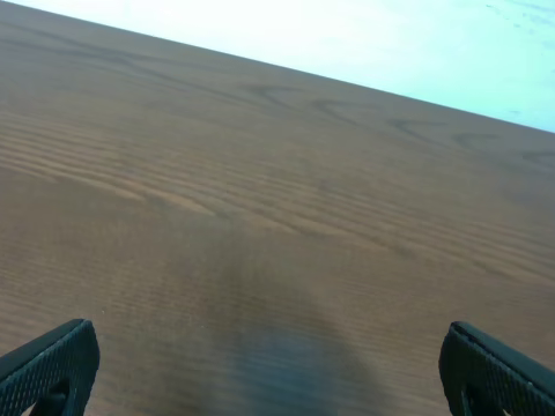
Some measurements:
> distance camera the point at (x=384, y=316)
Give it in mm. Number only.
287
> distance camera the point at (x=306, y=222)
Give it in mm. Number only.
342
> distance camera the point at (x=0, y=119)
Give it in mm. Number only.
350
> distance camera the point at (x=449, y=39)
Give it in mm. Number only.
569
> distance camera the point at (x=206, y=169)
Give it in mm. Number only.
365
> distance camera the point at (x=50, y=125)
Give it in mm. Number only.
359
